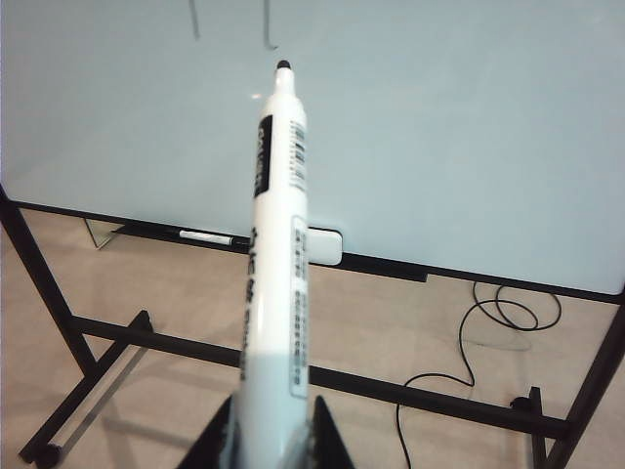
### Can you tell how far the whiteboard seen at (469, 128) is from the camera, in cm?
~58.2 centimetres.

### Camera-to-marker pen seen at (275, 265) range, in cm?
~10.5 centimetres.

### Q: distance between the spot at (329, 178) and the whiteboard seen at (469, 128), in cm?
~21.6 centimetres.

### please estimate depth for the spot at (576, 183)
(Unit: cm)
~58.2 centimetres.

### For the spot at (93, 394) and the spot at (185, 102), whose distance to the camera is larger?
The spot at (93, 394).

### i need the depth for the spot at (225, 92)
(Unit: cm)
~66.0 centimetres.

